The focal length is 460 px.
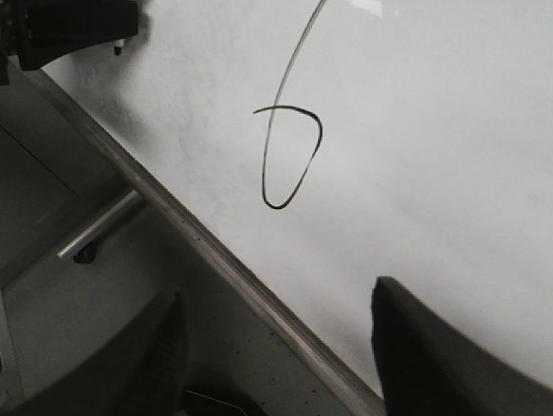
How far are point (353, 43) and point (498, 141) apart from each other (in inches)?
3.10

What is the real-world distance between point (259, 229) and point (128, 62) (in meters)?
0.168

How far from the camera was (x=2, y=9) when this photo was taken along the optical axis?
0.789 ft

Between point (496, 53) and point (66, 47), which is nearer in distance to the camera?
point (496, 53)

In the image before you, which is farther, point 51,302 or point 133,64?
point 51,302

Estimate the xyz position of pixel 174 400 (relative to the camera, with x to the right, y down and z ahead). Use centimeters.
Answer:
(-2.2, 4.2, 10.4)

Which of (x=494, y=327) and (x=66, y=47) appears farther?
(x=66, y=47)

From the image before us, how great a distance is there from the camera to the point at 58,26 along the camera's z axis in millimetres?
275

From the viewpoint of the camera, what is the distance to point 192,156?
314mm

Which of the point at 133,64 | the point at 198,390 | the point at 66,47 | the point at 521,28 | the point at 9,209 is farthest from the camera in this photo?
the point at 9,209

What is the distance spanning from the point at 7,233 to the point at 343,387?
1372mm

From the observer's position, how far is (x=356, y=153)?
0.224 m

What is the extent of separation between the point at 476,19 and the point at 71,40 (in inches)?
9.18

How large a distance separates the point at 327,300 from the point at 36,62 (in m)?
0.220

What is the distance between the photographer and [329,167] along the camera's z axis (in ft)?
0.776

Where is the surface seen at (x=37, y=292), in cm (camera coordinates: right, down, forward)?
(-73.9, 25.8, 146.1)

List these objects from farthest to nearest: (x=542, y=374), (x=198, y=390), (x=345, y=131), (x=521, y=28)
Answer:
(x=198, y=390) → (x=345, y=131) → (x=542, y=374) → (x=521, y=28)

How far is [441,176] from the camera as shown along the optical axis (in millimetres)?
197

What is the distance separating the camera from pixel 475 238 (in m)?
0.193

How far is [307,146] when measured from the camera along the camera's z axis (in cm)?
24.3

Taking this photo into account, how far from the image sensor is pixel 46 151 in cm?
125.8

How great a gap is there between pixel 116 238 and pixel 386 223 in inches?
53.10

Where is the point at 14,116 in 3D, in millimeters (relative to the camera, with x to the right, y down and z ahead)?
(-642, -225, 1144)
